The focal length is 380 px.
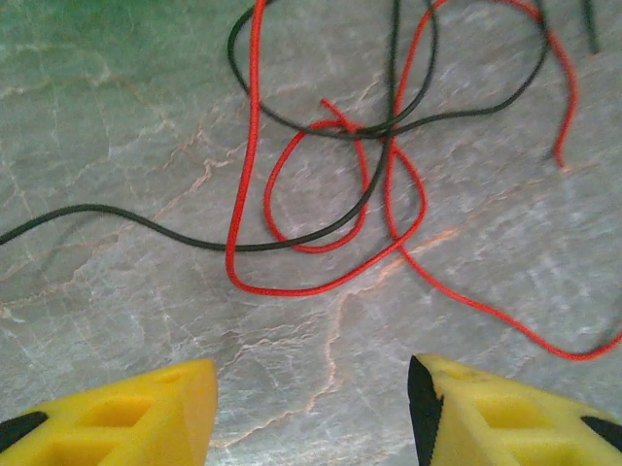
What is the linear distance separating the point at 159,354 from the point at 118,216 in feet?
0.22

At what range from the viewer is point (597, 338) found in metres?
0.22

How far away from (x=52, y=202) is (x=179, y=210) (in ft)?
0.18

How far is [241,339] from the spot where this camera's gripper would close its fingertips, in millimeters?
95

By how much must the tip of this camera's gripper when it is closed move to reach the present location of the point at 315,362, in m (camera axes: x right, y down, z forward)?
(0.003, 0.028, 0.093)

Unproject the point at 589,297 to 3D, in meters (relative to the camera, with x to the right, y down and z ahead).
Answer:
(0.166, 0.037, 0.221)

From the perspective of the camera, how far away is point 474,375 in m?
0.08

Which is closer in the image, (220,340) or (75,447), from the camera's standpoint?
(75,447)

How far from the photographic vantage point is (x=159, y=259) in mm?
179

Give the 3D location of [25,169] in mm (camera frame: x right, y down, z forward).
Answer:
(-128, -30, 173)

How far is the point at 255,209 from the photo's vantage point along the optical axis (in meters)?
0.19

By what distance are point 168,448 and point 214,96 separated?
0.552ft

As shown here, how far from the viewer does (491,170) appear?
0.22 m

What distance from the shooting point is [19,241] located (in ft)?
0.55

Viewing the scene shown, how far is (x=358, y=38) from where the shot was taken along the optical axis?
0.705 ft

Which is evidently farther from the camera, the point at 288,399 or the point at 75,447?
the point at 288,399

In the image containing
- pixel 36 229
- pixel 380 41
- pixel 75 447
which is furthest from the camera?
pixel 380 41

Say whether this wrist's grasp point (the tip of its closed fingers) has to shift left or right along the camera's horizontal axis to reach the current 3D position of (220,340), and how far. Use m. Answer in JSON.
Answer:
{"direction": "left", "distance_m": 0.042}

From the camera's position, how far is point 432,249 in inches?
8.13

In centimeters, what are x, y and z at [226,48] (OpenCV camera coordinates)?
(-4.2, -9.8, 19.9)

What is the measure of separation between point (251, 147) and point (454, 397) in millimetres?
154

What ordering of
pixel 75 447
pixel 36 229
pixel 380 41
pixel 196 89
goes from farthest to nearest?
pixel 380 41, pixel 196 89, pixel 36 229, pixel 75 447

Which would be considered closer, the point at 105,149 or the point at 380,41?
the point at 105,149

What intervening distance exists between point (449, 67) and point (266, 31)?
108 millimetres

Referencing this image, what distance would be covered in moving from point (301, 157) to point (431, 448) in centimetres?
15.1

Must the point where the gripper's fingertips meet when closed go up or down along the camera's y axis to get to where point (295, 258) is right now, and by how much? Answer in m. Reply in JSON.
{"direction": "up", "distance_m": 0.022}

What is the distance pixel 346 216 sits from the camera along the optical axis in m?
0.20
